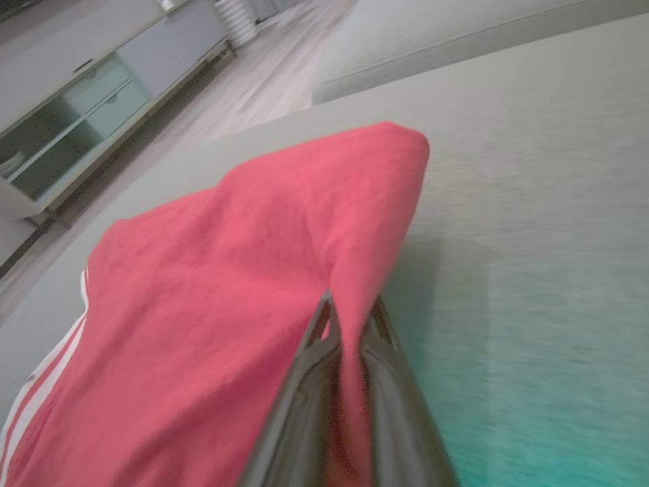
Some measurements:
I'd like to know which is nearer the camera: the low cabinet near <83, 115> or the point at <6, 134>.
the point at <6, 134>
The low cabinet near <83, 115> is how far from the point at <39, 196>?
about 502 millimetres
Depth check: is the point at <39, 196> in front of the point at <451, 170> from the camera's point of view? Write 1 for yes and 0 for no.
0
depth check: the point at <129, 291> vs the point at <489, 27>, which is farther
the point at <489, 27>
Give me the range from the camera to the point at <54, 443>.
about 140 millimetres
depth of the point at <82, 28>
about 2253 millimetres
